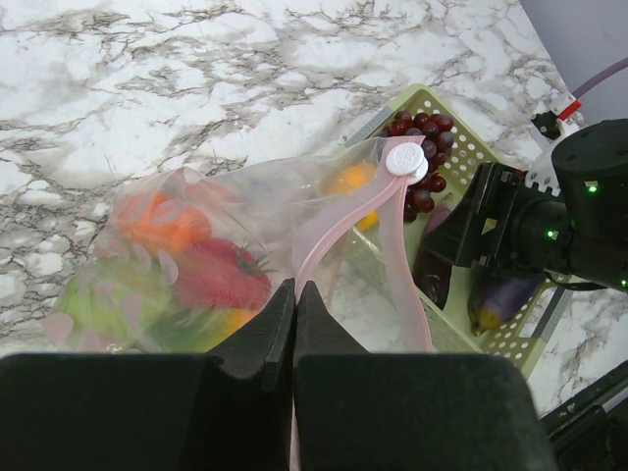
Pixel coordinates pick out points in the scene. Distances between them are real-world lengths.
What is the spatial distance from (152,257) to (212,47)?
0.293 metres

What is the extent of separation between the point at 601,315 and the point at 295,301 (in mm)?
603

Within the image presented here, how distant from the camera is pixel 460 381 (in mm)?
32

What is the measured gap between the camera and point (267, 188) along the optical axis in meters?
0.433

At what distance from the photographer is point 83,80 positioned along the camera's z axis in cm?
42.0

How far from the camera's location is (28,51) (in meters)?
0.412

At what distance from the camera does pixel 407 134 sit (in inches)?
17.00

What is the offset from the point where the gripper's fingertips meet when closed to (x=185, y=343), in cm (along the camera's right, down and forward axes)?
(-9.7, 6.3, 15.3)

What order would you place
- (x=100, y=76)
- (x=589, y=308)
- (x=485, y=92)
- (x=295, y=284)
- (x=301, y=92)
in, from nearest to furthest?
(x=295, y=284)
(x=100, y=76)
(x=301, y=92)
(x=589, y=308)
(x=485, y=92)

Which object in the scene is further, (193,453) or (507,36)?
(507,36)

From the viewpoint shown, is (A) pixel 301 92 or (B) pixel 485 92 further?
(B) pixel 485 92

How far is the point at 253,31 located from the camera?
50.6 centimetres

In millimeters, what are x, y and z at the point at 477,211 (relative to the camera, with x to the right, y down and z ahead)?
(147, -26, 351)

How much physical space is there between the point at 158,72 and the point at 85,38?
0.085 metres

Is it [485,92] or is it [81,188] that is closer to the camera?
[81,188]

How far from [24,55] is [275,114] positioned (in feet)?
0.902

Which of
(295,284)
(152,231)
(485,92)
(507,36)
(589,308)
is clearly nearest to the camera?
(295,284)

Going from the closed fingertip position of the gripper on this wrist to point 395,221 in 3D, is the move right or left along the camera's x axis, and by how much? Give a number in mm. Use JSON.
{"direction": "right", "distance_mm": 40}

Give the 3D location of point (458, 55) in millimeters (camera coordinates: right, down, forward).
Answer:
(226, -295, 610)

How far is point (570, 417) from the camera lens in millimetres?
483

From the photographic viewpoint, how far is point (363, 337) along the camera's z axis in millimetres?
433

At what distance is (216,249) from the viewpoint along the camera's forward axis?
344mm

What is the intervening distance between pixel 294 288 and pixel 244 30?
1.571 feet

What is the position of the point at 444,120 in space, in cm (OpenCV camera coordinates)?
(14.5, -13.7, 43.7)

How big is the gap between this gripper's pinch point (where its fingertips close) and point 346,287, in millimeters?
298

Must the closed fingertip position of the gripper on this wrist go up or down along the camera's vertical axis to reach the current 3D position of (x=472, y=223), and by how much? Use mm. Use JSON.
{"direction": "up", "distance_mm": 35}

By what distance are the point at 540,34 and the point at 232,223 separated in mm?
695
